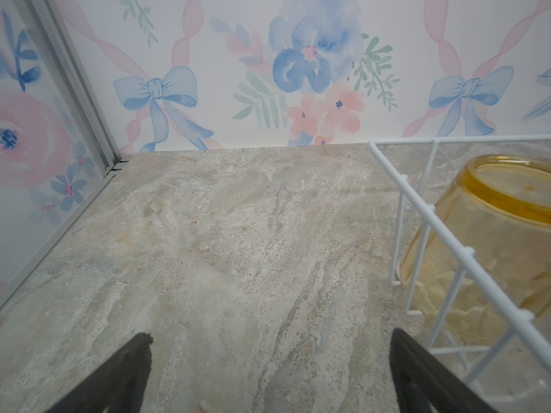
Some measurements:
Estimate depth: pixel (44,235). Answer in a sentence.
In this image, the depth of pixel (44,235) is roughly 0.31 m.
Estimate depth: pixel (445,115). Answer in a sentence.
In this image, the depth of pixel (445,115) is roughly 0.47 m.
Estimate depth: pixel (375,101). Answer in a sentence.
In this image, the depth of pixel (375,101) is roughly 0.44 m.
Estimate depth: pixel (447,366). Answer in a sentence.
In this image, the depth of pixel (447,366) is roughly 0.17 m.
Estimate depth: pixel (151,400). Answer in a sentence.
In this image, the depth of pixel (151,400) is roughly 0.15 m.
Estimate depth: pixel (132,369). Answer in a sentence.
In this image, the depth of pixel (132,369) is roughly 0.08 m.
